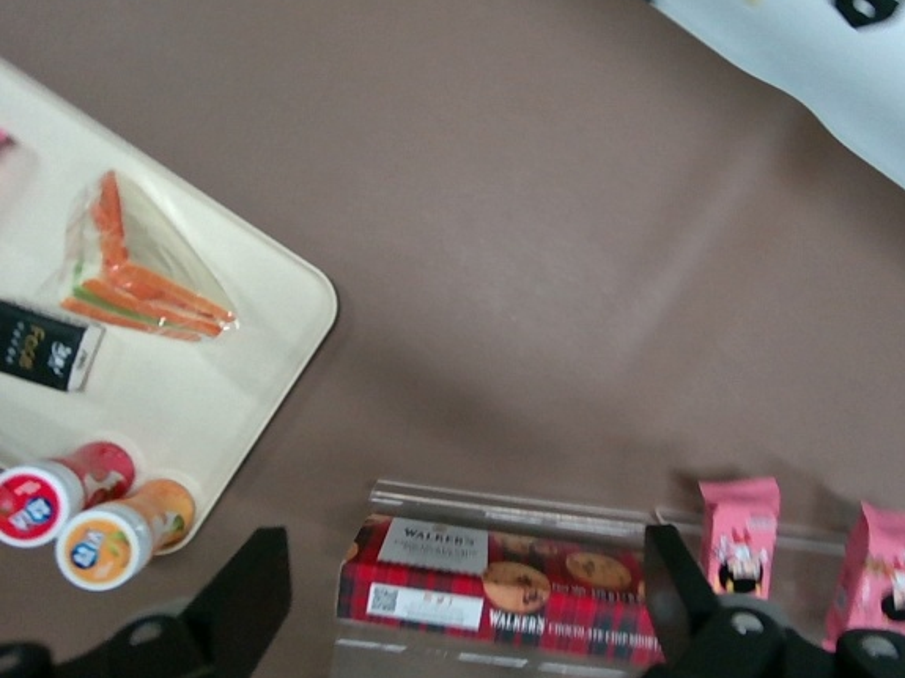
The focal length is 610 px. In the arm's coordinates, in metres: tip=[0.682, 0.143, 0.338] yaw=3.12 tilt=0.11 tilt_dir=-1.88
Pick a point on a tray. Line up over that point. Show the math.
Tray: pixel (235, 364)
Where the gripper would land: (488, 380)
Error right in the picture ≈ -0.203 m
Error up in the picture ≈ 0.017 m
Picture right, in the arm's axes = (cos(yaw), sin(yaw)) = (cos(3.12), sin(3.12)) = (-1.000, 0.022)
Picture up, in the arm's axes = (-sin(yaw), cos(yaw)) = (-0.022, -1.000)
Move = error right × picture right + error up × picture up = -0.203 × (-1.000, 0.022) + 0.017 × (-0.022, -1.000) = (0.203, -0.021) m
Goal = tip + move = (0.682, 0.143) + (0.203, -0.021) = (0.885, 0.122) m
Distance to move = √(0.203² + (-0.021)²) = 0.204 m
Already lined up (within 0.02 m)? 0.204 ≥ 0.02, so no
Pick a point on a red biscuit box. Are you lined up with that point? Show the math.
Red biscuit box: pixel (504, 589)
Where the gripper would land: (488, 380)
Error right in the picture ≈ 0.010 m
Error up in the picture ≈ -0.123 m
Picture right, in the arm's axes = (cos(yaw), sin(yaw)) = (cos(3.12), sin(3.12)) = (-1.000, 0.022)
Picture up, in the arm's axes = (-sin(yaw), cos(yaw)) = (-0.022, -1.000)
Move = error right × picture right + error up × picture up = 0.010 × (-1.000, 0.022) + (-0.123) × (-0.022, -1.000) = (-0.007, 0.123) m
Goal = tip + move = (0.682, 0.143) + (-0.007, 0.123) = (0.675, 0.266) m
Distance to move = √((-0.007)² + 0.123²) = 0.123 m
Lined up (within 0.02 m)? 0.123 ≥ 0.02, so no
